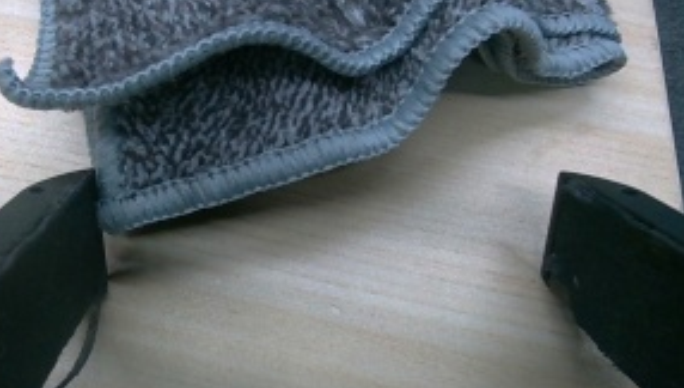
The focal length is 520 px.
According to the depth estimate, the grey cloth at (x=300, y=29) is 3 inches from the camera.
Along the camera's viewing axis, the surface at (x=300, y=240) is 4 inches out.
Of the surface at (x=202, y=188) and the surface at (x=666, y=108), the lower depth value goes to the surface at (x=202, y=188).
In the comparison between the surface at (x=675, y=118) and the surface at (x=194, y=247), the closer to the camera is the surface at (x=194, y=247).
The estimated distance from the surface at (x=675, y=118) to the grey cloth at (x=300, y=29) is 39 inches.
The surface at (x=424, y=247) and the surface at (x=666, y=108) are 3 inches apart.
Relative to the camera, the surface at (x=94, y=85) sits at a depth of 3 inches.
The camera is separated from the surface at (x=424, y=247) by 4 inches.
